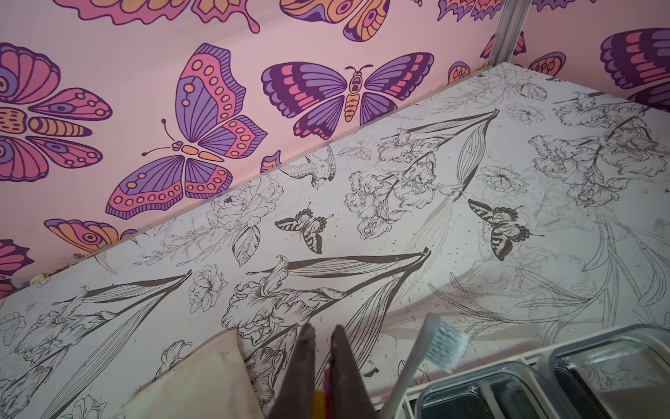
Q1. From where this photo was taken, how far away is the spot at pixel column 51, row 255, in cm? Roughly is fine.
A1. I'd estimate 41cm.

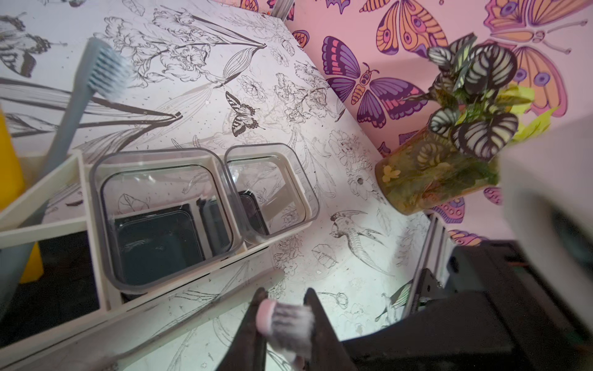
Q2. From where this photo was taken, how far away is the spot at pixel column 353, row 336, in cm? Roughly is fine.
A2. I'd estimate 28cm.

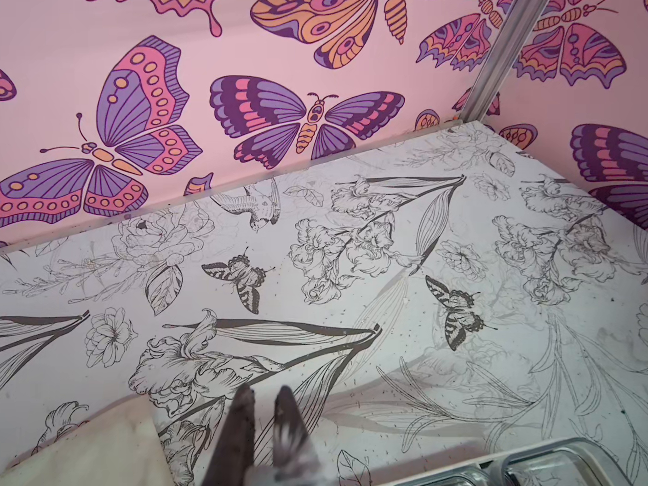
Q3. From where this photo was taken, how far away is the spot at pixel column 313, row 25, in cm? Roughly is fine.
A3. I'd estimate 42cm.

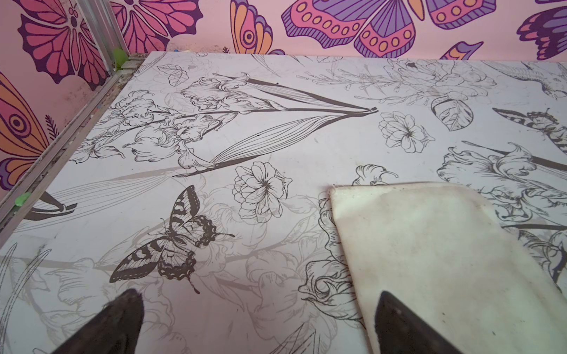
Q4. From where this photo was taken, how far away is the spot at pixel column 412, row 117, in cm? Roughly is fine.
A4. I'd estimate 29cm.

